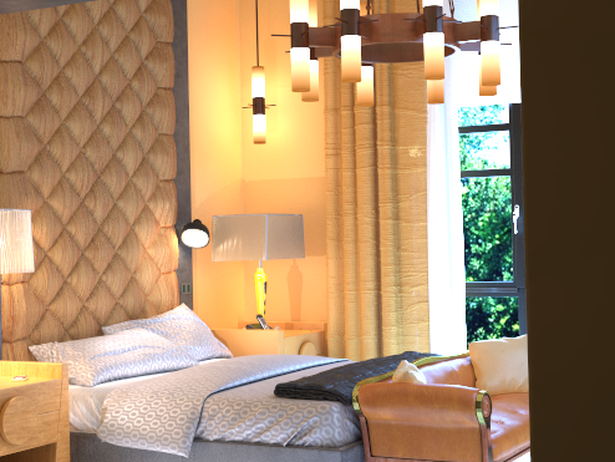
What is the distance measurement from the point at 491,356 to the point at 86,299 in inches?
91.4

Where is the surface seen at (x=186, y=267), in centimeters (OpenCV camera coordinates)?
(-79, 23, 726)

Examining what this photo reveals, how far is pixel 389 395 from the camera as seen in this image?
15.8 feet

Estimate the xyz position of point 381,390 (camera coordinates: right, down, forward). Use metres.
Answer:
(0.33, 0.70, 4.83)

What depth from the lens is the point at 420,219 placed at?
7.12 metres

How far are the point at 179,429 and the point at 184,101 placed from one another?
2787 millimetres

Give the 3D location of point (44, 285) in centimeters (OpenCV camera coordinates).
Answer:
(-142, 30, 606)

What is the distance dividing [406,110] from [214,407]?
278cm

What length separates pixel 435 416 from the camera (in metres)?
4.71

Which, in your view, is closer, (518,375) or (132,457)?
(132,457)

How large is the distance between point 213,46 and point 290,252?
5.13 ft

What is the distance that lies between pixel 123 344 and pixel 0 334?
0.67 metres

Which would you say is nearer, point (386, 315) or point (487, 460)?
point (487, 460)

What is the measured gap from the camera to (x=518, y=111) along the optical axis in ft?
23.6

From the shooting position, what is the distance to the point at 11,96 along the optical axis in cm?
589

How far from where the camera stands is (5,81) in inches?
231

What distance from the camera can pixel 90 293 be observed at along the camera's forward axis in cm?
643

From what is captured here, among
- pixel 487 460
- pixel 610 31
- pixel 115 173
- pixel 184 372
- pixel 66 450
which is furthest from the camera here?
pixel 115 173

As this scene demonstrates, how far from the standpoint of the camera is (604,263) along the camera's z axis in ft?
6.22

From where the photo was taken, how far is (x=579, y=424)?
1920 mm

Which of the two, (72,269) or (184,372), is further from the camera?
(72,269)

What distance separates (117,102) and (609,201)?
201 inches

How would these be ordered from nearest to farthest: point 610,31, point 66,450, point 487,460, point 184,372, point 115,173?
point 610,31 < point 487,460 < point 66,450 < point 184,372 < point 115,173
